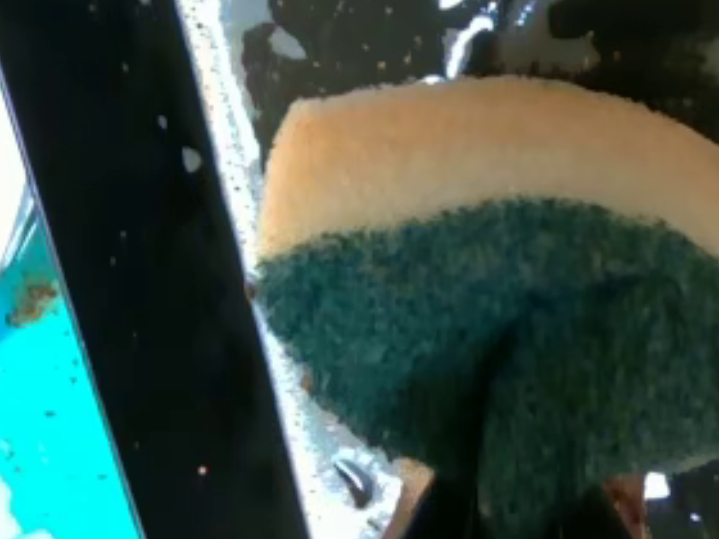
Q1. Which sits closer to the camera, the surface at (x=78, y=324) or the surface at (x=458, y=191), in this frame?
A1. The surface at (x=458, y=191).

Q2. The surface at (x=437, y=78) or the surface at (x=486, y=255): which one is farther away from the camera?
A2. The surface at (x=437, y=78).

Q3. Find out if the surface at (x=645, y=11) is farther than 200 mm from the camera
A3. No.

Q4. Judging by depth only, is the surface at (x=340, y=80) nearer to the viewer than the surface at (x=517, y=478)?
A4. No.

